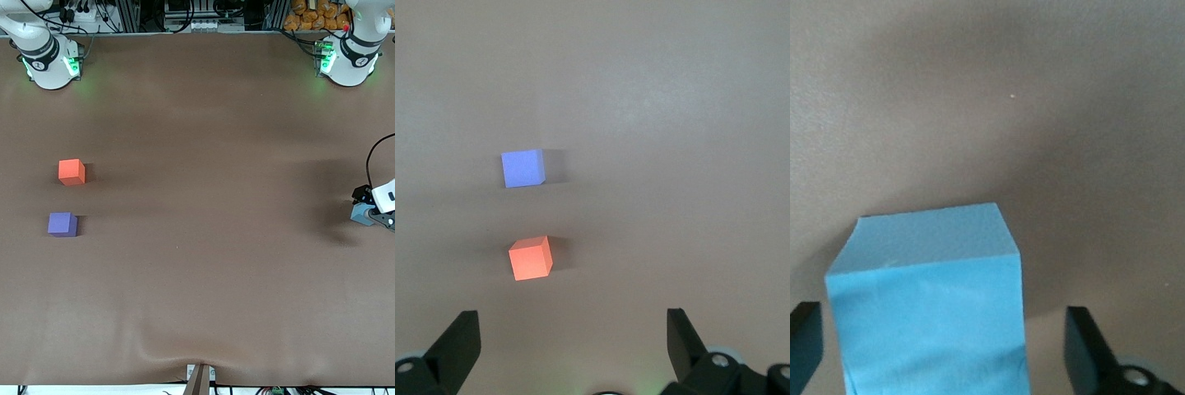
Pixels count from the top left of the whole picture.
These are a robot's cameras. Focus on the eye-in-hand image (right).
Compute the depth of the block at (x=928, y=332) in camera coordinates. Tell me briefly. Estimated at 0.128 m.
